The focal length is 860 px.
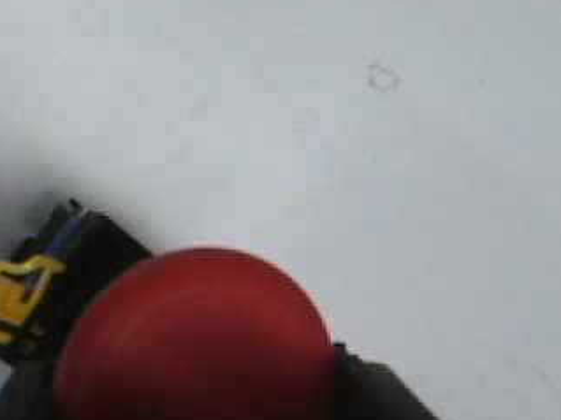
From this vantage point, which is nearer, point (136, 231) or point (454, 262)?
point (136, 231)

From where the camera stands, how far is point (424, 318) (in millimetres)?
231

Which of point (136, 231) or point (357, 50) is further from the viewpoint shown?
point (357, 50)

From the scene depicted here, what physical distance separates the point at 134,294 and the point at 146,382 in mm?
12

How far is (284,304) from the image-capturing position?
119 millimetres

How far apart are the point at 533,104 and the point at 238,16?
8.9 cm

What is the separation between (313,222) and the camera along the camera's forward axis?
0.698 ft

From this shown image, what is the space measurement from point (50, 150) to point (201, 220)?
0.039 metres

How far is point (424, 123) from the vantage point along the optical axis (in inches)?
8.83

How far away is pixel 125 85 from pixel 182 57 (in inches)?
0.58

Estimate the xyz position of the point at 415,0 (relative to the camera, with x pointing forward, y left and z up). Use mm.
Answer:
(219, -33, 52)

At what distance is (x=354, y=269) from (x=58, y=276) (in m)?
0.085

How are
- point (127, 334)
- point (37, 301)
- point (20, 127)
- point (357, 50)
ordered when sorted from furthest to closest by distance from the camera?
point (357, 50), point (20, 127), point (37, 301), point (127, 334)

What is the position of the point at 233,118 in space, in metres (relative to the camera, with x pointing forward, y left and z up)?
(0.200, 0.011, 0.021)

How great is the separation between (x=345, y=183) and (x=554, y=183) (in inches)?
2.59

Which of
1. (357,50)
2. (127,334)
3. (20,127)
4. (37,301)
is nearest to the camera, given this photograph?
(127,334)

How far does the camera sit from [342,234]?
21.7cm

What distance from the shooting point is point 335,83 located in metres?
0.211

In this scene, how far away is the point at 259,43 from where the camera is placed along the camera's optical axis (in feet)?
0.660

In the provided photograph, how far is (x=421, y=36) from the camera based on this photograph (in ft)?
0.725

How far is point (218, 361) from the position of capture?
113 millimetres

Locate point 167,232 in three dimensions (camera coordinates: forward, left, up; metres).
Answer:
(0.196, 0.026, -0.005)

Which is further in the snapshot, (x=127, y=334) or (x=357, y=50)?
(x=357, y=50)
